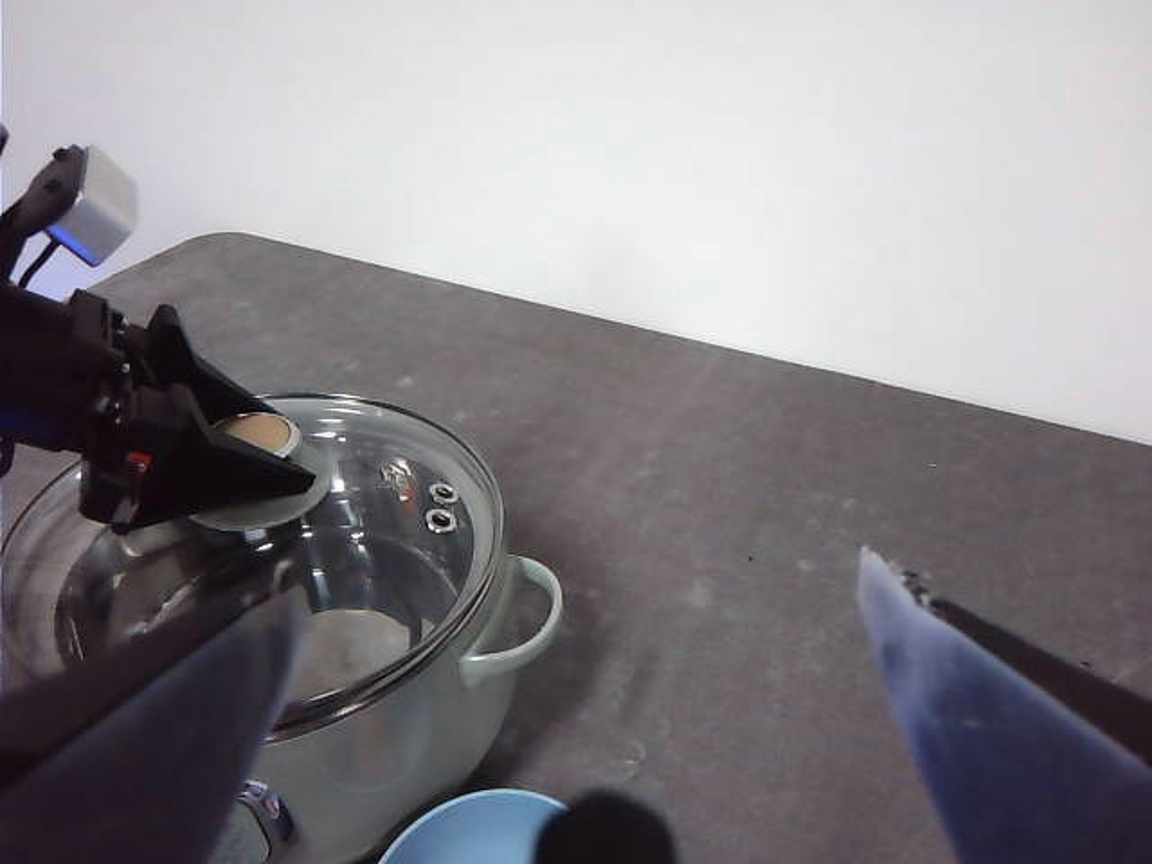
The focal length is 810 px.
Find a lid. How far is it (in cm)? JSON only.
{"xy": [393, 557], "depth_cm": 50.6}
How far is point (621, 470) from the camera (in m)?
0.689
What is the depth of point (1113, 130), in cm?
60.7
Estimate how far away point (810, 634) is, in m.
0.555
